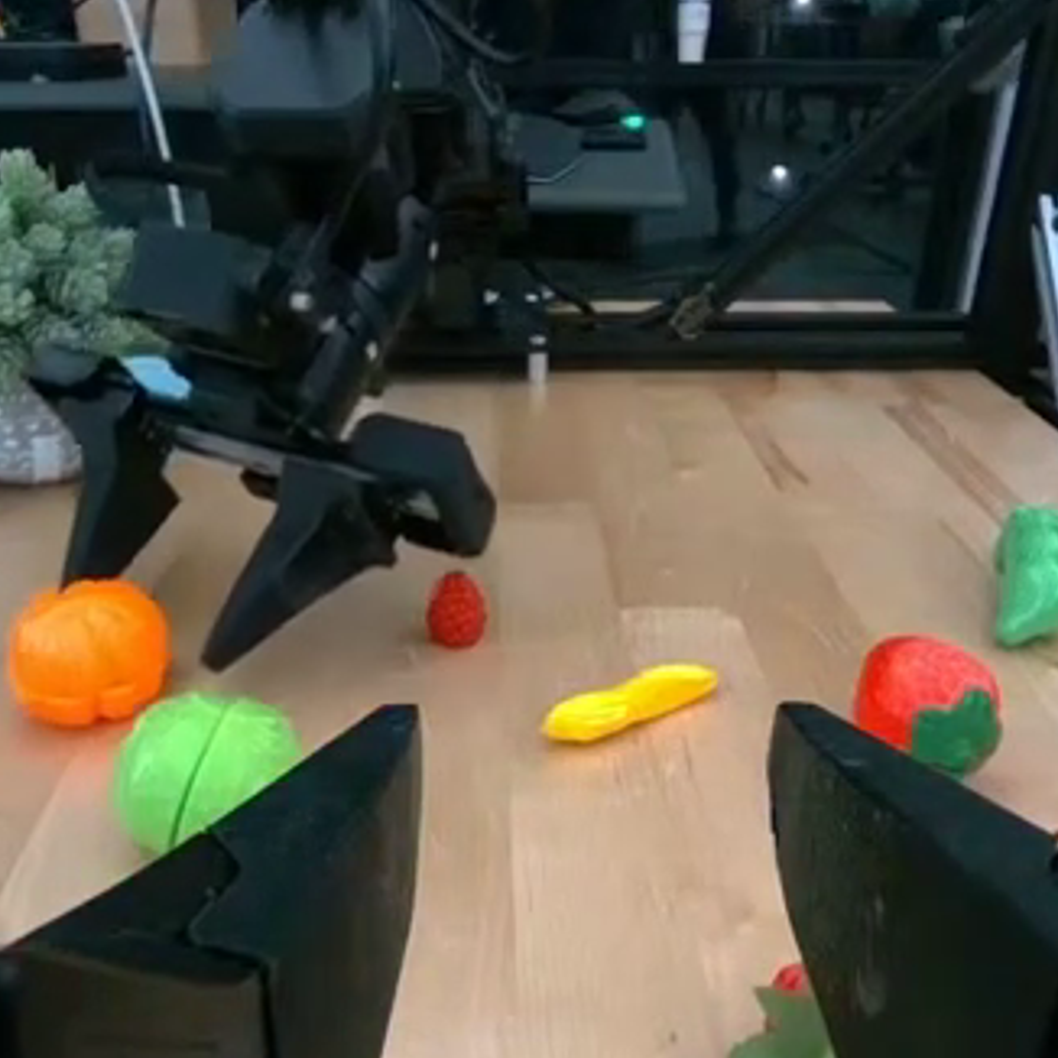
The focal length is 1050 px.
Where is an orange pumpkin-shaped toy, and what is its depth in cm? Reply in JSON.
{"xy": [89, 647], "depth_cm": 34.6}
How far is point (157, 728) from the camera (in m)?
0.287
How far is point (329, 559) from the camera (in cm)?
38.0
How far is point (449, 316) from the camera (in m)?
0.672
